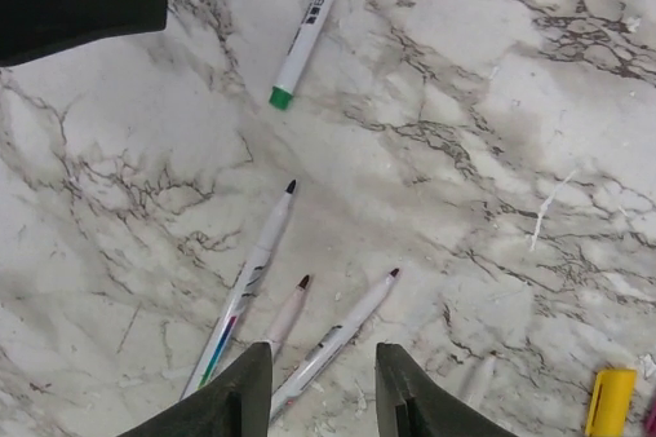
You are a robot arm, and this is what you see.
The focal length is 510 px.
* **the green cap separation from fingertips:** 5.6 inches
